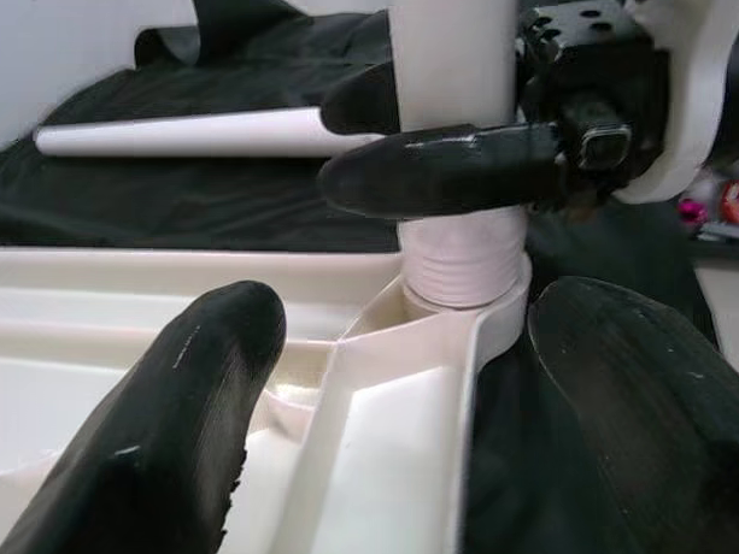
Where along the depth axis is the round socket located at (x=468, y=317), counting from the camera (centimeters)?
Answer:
I'd estimate 20 cm.
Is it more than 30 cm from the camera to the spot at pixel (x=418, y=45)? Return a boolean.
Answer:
false
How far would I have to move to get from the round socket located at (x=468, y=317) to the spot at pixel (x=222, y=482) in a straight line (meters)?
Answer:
That's roughly 0.15 m.
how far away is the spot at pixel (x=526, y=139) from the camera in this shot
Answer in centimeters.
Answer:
I'd estimate 14 cm.
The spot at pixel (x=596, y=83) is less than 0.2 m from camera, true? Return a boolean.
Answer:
true
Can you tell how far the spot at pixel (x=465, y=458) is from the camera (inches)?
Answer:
It's 7 in away.
